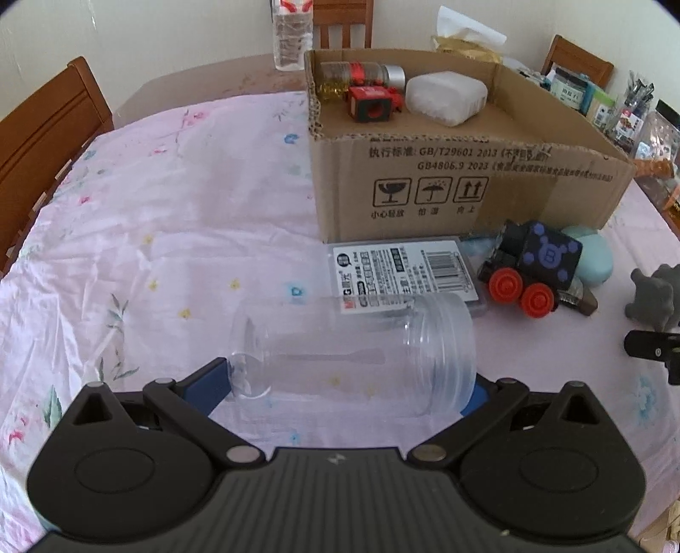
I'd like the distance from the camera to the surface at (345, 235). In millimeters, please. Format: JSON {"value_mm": 184}
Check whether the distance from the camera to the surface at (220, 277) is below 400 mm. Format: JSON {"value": true}
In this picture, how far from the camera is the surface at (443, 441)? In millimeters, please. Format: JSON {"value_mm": 64}
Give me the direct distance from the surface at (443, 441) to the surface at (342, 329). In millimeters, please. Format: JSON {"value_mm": 79}
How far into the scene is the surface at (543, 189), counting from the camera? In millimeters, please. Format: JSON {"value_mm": 166}
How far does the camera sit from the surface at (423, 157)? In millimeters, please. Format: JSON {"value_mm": 144}
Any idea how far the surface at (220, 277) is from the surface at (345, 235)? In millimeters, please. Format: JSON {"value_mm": 78}
